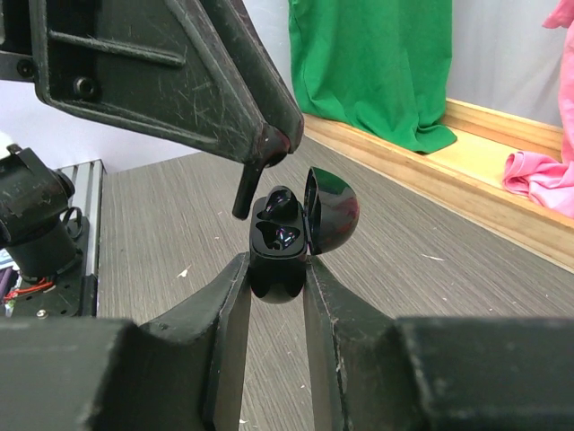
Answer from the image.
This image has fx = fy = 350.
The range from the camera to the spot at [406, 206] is 48.5 centimeters.
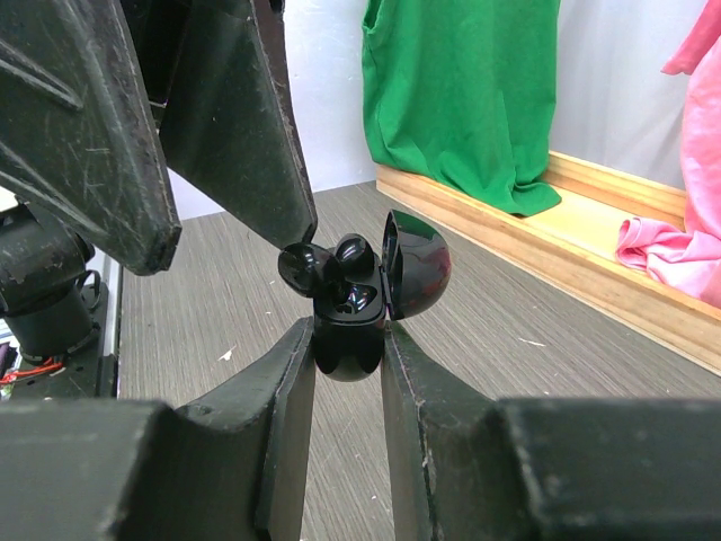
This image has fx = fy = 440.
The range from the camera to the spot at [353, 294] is 12.2 centimeters.
